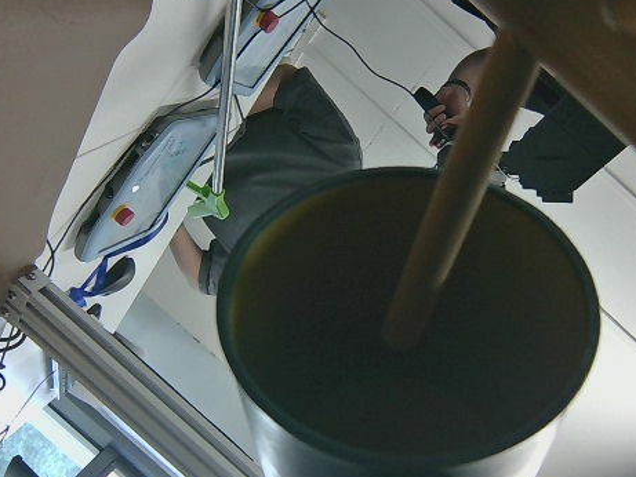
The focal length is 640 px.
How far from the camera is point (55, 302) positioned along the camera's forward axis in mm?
664

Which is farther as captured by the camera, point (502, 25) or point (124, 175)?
point (124, 175)

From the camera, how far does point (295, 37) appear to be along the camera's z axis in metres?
1.09

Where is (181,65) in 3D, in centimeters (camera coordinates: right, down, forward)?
(-18.3, -23.4, 88.3)

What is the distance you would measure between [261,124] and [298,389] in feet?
5.04

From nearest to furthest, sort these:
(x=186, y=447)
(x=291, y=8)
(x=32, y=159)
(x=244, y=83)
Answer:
(x=32, y=159) → (x=186, y=447) → (x=291, y=8) → (x=244, y=83)

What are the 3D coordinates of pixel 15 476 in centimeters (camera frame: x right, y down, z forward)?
(-59.1, 46.7, 128.8)

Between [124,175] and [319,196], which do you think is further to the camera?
[124,175]

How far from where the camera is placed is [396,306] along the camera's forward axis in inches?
6.29

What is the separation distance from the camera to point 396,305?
160 millimetres

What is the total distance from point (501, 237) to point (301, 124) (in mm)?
1543

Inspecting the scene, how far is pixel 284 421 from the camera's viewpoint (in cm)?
11.3

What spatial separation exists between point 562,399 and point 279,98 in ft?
5.24

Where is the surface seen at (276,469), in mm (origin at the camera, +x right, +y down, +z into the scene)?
(-8, 46, 127)

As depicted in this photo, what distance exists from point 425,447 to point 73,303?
1.873ft

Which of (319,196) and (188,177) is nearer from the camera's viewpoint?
(319,196)

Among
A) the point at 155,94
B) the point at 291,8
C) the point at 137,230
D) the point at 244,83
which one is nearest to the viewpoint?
the point at 155,94

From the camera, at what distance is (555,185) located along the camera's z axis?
3.327 feet

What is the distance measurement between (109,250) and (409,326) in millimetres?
1033

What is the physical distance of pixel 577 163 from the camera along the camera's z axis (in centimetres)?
97.9

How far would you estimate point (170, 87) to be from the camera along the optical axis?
2.981 ft

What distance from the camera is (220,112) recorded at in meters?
0.97

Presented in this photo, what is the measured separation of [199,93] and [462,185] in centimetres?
93.5
